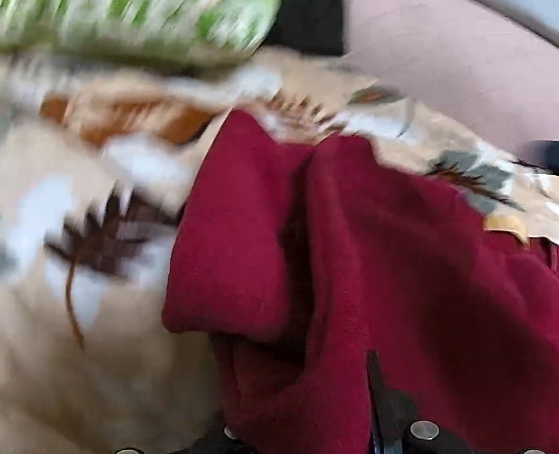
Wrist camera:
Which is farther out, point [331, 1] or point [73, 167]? point [331, 1]
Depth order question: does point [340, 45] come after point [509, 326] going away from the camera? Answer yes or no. yes
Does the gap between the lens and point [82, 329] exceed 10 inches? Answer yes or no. no
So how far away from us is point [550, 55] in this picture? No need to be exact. ~15 inches
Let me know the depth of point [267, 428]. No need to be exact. ~3 inches
